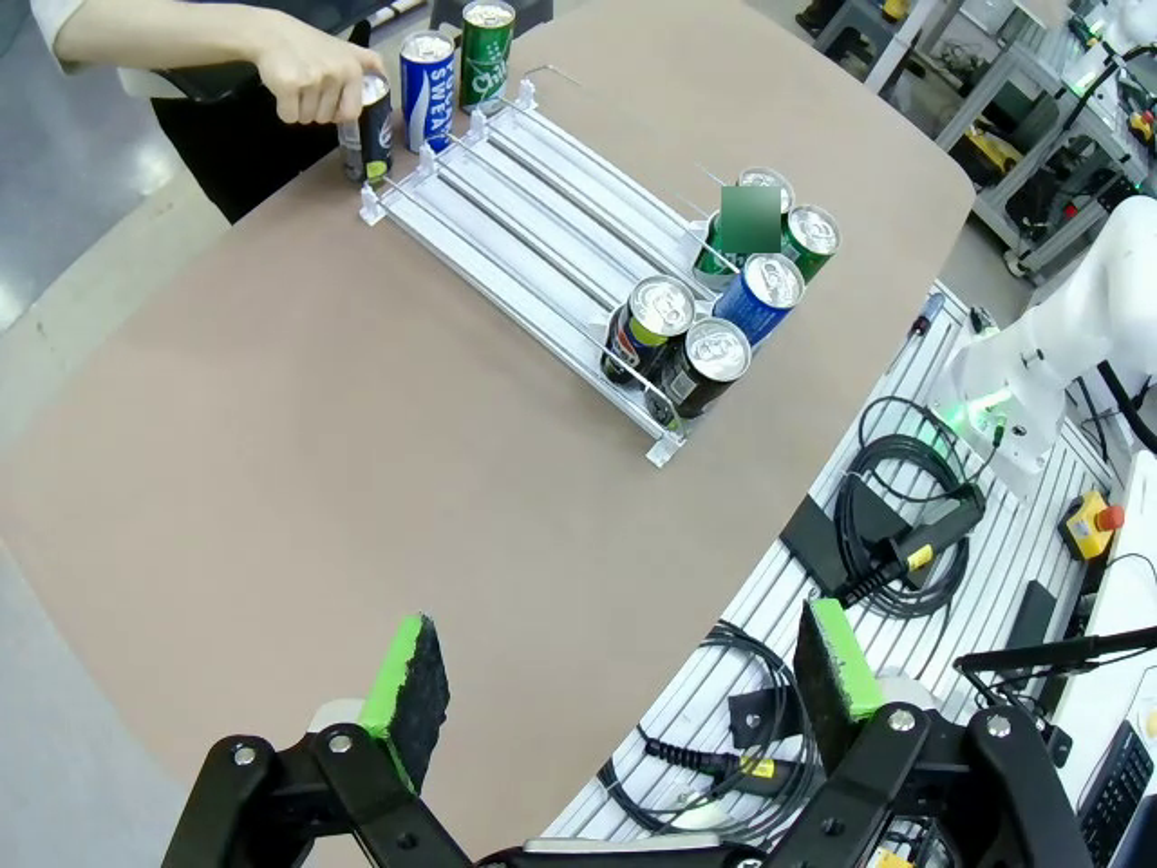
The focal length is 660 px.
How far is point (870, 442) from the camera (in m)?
0.79
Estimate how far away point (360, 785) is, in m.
0.09
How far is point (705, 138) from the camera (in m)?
0.71
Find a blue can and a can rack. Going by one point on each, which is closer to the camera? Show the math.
Blue can: at (765, 290), depth ≈ 47.8 cm
Can rack: at (552, 234), depth ≈ 62.0 cm
Compare the depths: 47.8 < 62.0
Closer: blue can
